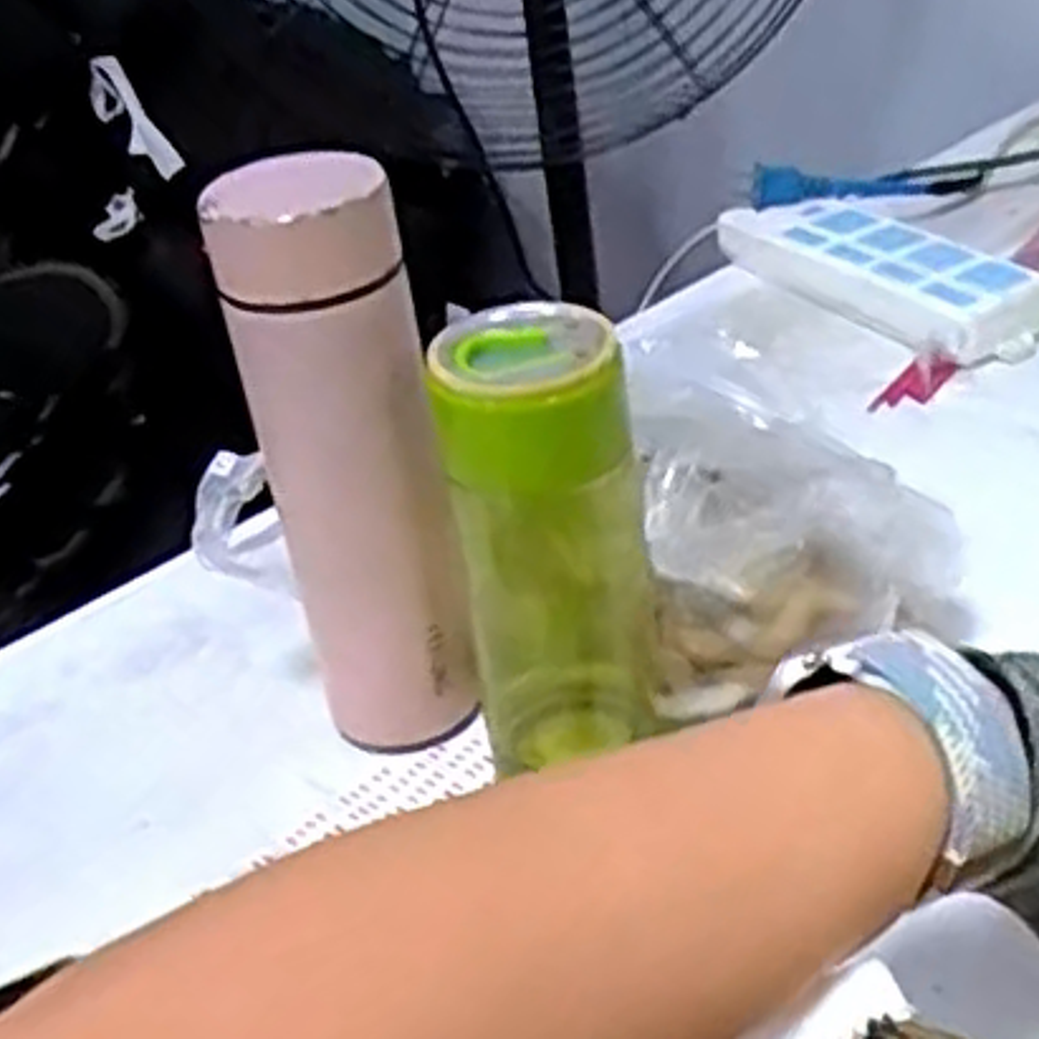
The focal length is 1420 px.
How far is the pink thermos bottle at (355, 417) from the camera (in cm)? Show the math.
Edges: (284, 155), (403, 749)
Real size ~ 22.0 cm
Size in pixels = sqrt((403 - 284)**2 + (749 - 155)**2) = 606 px
Depth = focal length * real size / size in pixels = 1420 * 22.0 / 606 = 51.6 cm
